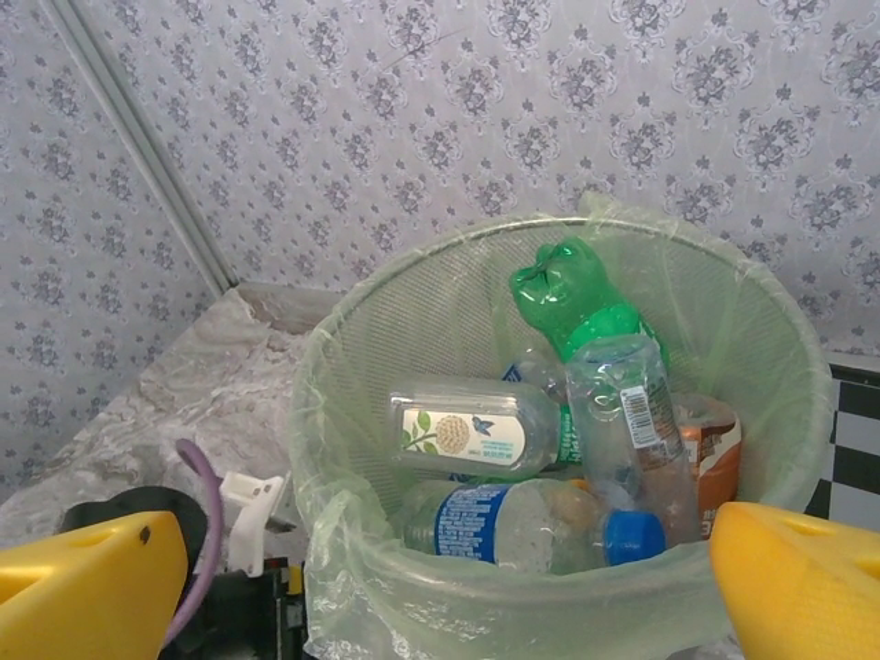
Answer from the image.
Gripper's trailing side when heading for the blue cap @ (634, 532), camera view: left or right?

left

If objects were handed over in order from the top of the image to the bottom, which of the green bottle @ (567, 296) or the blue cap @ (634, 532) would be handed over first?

the green bottle

